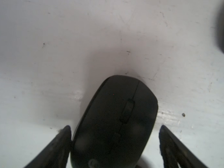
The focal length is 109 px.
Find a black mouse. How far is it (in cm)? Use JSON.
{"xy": [111, 101], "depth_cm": 8.4}
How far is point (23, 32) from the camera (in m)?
0.096
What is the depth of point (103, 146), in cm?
8.1
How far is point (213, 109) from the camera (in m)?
0.107
